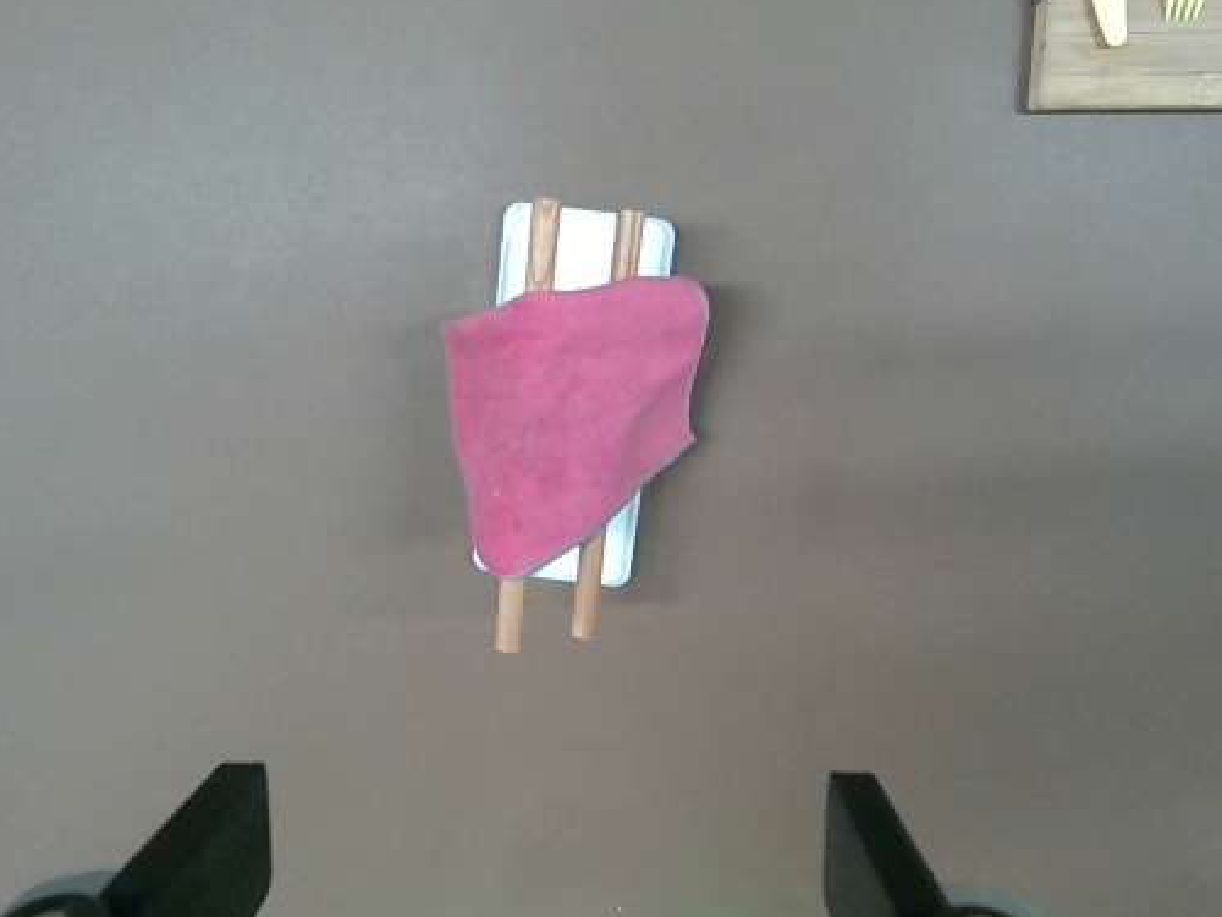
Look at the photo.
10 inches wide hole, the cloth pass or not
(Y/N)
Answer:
Y
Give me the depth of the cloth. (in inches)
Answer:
19.3 inches
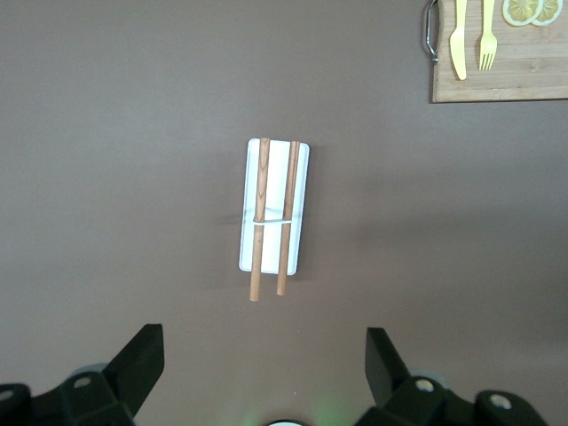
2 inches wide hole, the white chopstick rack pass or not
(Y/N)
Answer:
N
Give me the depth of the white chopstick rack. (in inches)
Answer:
23.4 inches
